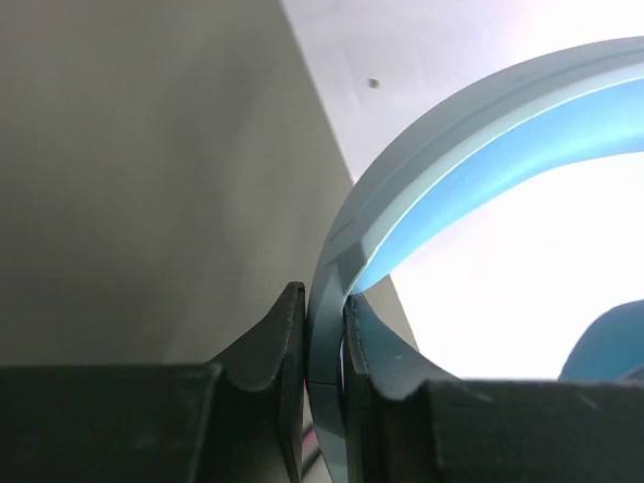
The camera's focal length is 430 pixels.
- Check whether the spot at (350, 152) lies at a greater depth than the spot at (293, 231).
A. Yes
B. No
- A
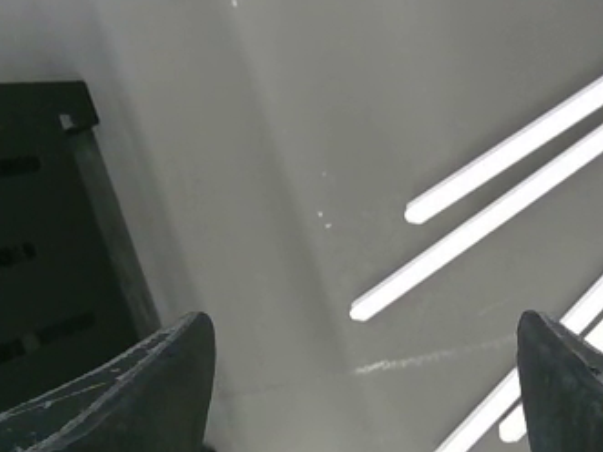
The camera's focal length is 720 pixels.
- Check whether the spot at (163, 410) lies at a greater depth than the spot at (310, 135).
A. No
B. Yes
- A
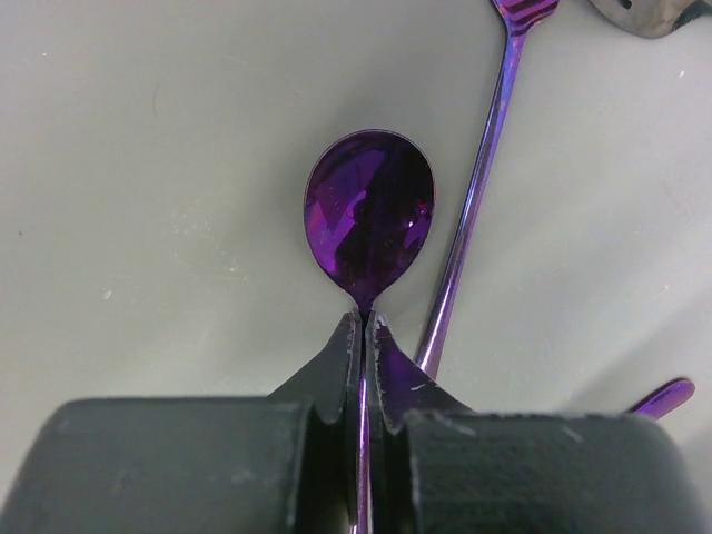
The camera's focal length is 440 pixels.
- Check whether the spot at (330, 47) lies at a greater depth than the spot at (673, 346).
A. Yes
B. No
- B
